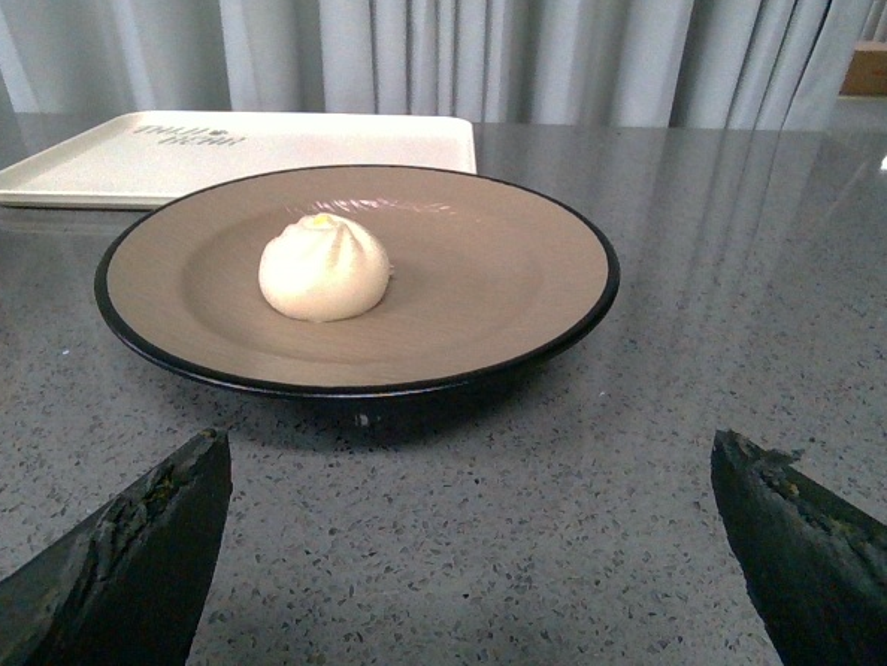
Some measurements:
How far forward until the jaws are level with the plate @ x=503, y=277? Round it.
Roughly 19 centimeters ahead of the tips.
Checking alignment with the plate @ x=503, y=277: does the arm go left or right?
From what I can see, right.
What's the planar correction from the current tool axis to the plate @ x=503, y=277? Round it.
It's 4 centimeters right and 6 centimeters down in the gripper's frame.
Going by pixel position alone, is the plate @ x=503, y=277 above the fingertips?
Yes.
